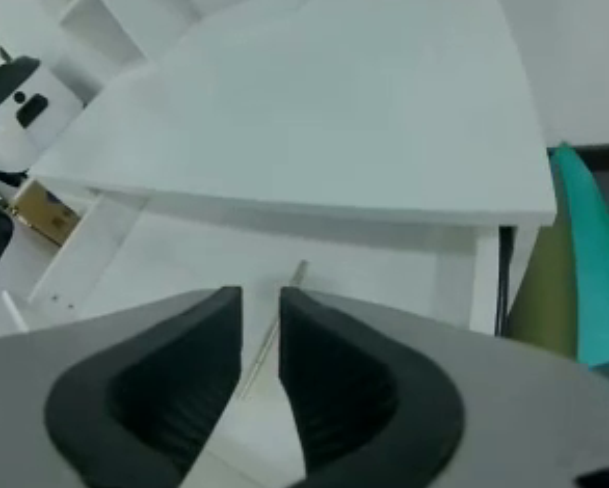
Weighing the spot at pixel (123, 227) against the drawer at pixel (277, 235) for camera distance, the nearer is the drawer at pixel (277, 235).
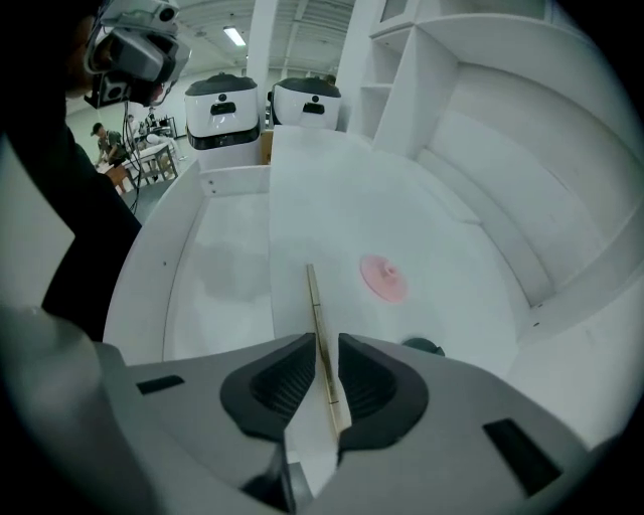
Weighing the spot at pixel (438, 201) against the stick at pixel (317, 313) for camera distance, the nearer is the stick at pixel (317, 313).
